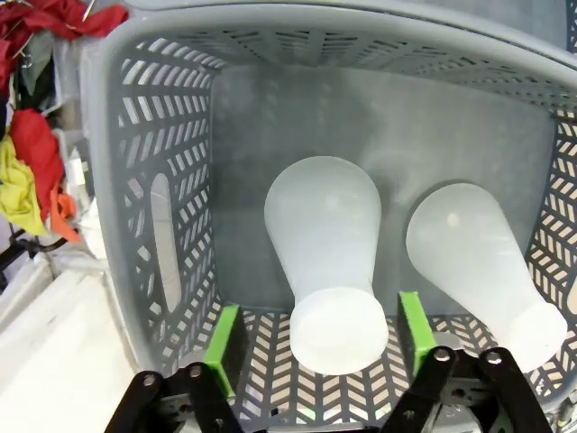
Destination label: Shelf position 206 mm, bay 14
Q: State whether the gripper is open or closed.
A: The gripper is open, with its two fingers spread apart.
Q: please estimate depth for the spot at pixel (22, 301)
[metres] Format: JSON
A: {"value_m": 1.085}
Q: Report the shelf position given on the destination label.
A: The shelf position is 206 mm.
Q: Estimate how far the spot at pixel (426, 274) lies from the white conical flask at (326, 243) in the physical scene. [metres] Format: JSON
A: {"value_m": 0.117}
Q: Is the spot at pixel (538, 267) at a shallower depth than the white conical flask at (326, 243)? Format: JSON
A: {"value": false}
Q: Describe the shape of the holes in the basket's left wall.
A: Most are small slanted slots, with one larger elongated oval opening among them.
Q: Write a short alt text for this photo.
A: A robot gripper with green-padded fingers reaches into a grey plastic basket holding two white, bottle-like objects.
